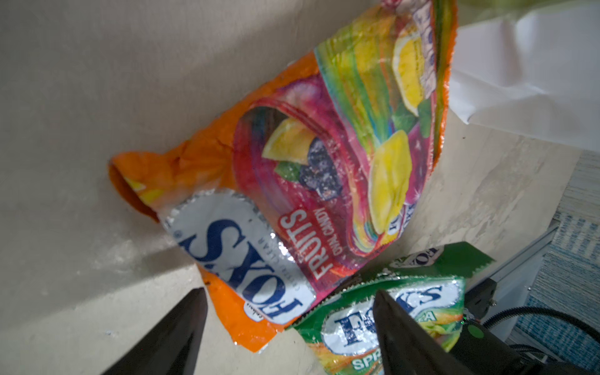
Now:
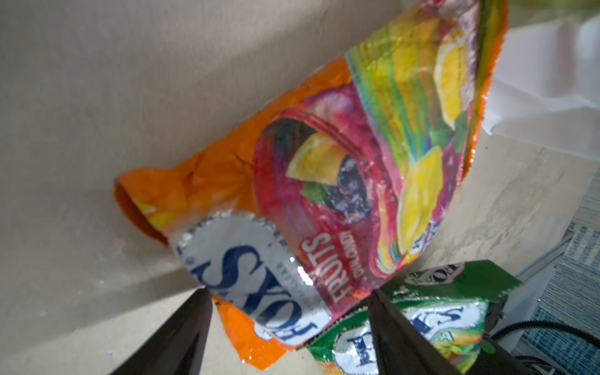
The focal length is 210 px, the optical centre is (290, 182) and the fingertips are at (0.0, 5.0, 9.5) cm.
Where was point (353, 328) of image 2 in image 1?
[340, 310]
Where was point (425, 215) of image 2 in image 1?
[397, 196]
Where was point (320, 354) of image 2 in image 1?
[309, 336]
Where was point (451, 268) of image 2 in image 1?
[432, 251]
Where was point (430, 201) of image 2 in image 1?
[400, 183]
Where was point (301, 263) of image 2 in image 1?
[281, 239]
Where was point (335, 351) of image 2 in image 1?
[324, 332]
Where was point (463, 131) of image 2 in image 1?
[428, 118]
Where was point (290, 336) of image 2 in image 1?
[277, 312]
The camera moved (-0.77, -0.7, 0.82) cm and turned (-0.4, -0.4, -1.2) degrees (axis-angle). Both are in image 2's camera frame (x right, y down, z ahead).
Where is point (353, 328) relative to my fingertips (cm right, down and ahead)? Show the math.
Match in image 1: (340, 310)
Lens distortion: small
Without the rotation = (340, 310) rotated by (0.4, 0.4, 1.2) degrees = (339, 309)
Parallax in y = 309 - 328 = -19 px
Pixels from centre = 309 - 182 = 127 px
Depth = (focal length × move down - pixels from centre × move ahead) / parallax = (210 × (-0.7) - 127 × 0.82) / (-19) = (-147 - 104.14) / (-19) = -251.14 / (-19) = 13.2 cm
Right of the camera ≈ 4.0 cm
Down from the camera ≈ 8.7 cm
From the fingertips = (right, down, depth) - fingertips = (4.0, 8.7, 13.2) - (0.0, 5.0, 9.5) = (4.0, 3.7, 3.7) cm
Between the fingers? no
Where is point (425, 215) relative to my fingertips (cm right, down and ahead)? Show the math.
Match in image 1: (397, 196)
Lens distortion: small
Without the rotation = (397, 196) rotated by (0.4, 0.4, 1.2) degrees = (398, 197)
Parallax in x = 398 - 425 = -27 px
Pixels from centre = 398 - 290 = 108 px
Depth = (focal length × move right - pixels from centre × move ahead) / parallax = (210 × (-0.77) - 108 × 0.82) / (-27) = (-161.7 - 88.56) / (-27) = -250.26 / (-27) = 9.3 cm
Right of the camera = (x - centre x) × depth / focal length = (425 - 290) × 9.3 / 210 = 6.0 cm
Down from the camera = (y - centre y) × depth / focal length = (215 - 182) × 9.3 / 210 = 1.5 cm
From the fingertips = (right, down, depth) - fingertips = (6.0, 1.5, 9.3) - (0.0, 5.0, 9.5) = (6.0, -3.5, -0.2) cm
Between the fingers? no
